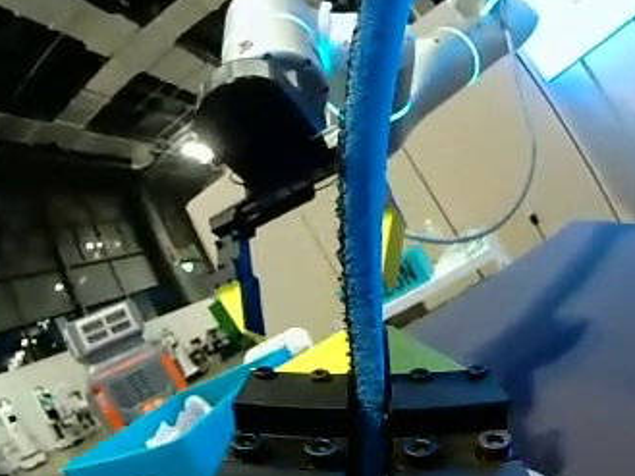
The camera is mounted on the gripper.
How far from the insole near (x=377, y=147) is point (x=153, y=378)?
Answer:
Somewhere around 330.7 centimeters.
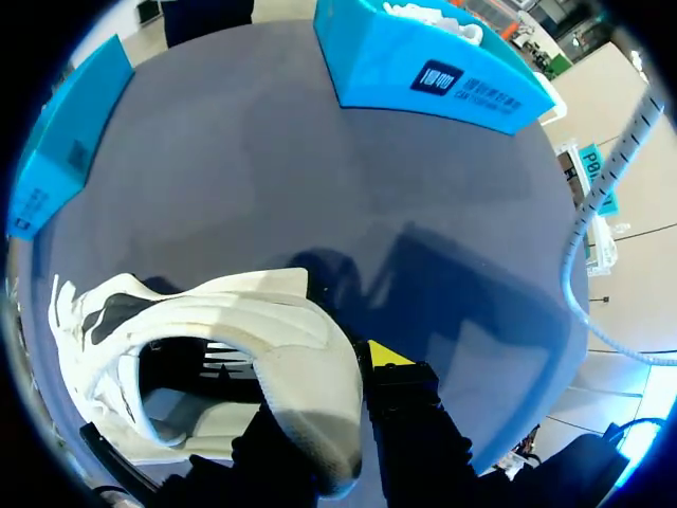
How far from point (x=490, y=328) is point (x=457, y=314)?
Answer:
Somewhere around 6.6 centimeters.
